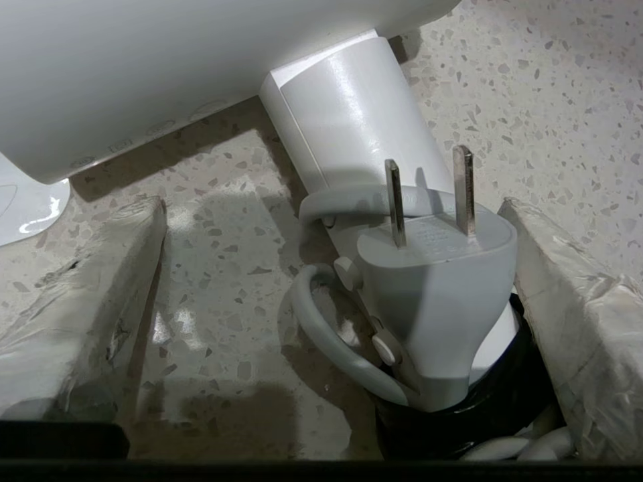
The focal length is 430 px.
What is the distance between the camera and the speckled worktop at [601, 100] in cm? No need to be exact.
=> About 18 centimetres from the camera.
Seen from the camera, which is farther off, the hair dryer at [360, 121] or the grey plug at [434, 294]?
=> That's the hair dryer.
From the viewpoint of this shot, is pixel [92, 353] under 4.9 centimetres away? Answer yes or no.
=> No.
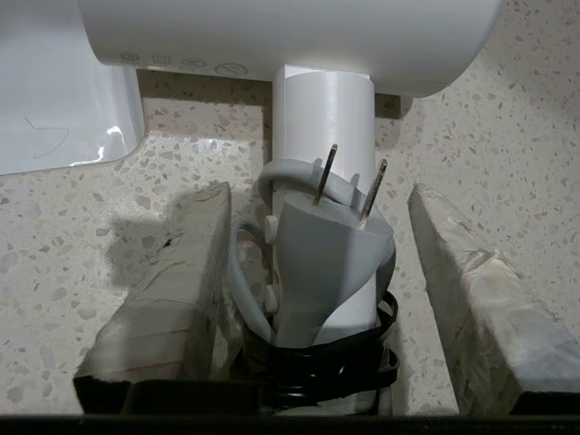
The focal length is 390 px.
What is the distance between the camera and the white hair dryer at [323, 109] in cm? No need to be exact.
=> About 13 centimetres from the camera.
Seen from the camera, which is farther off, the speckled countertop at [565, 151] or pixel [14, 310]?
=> That's the speckled countertop at [565, 151].
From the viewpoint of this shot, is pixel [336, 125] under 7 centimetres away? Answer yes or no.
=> No.
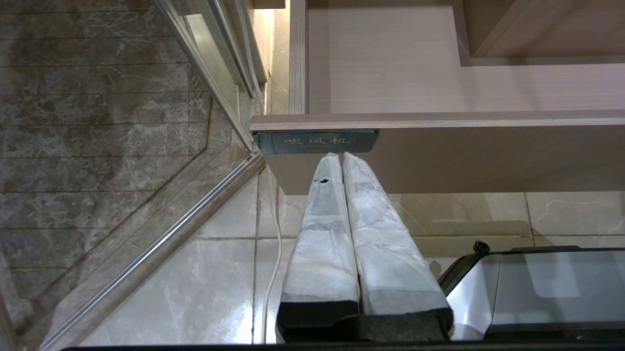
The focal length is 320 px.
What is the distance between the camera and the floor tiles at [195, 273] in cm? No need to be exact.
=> About 51 centimetres from the camera.
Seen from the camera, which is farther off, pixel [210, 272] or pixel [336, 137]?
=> That's pixel [210, 272].
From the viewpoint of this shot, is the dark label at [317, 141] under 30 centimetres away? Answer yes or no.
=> Yes.
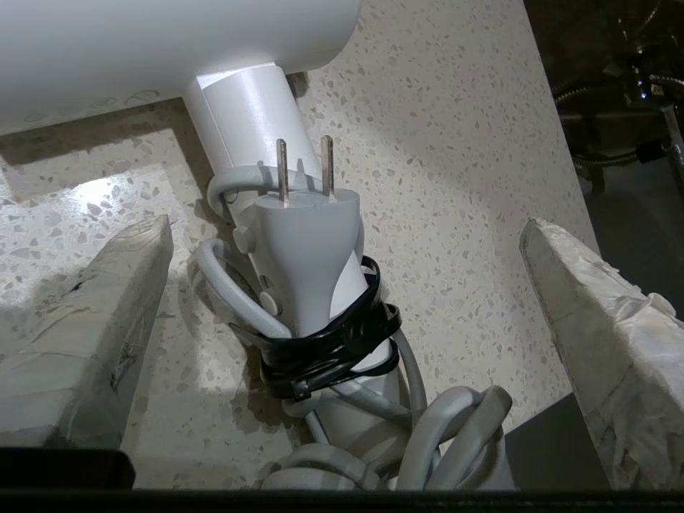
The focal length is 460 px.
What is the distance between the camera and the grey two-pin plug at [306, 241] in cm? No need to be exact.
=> About 13 centimetres from the camera.
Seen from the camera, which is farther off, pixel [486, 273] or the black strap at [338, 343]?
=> That's pixel [486, 273].
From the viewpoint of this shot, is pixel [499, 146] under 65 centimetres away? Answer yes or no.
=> Yes.
